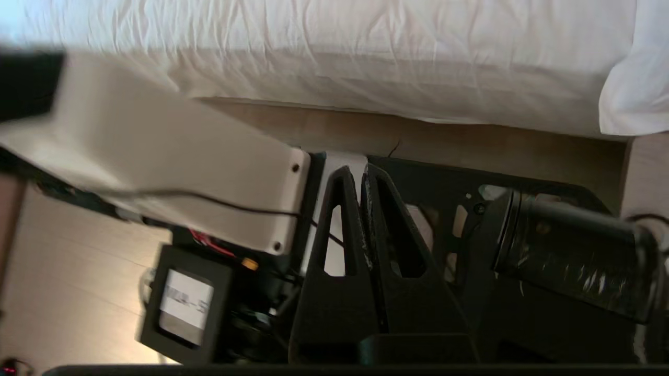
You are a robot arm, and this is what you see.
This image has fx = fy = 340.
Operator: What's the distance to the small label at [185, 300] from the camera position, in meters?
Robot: Estimated at 0.469 meters.
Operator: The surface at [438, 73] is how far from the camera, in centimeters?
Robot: 53.8 centimeters from the camera.
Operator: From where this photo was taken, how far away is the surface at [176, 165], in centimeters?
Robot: Close to 32.0 centimeters.
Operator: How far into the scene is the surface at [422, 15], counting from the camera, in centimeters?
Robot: Maybe 50.4 centimeters.
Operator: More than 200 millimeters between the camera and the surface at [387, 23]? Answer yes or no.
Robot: Yes.
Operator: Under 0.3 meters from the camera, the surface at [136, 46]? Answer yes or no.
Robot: No.
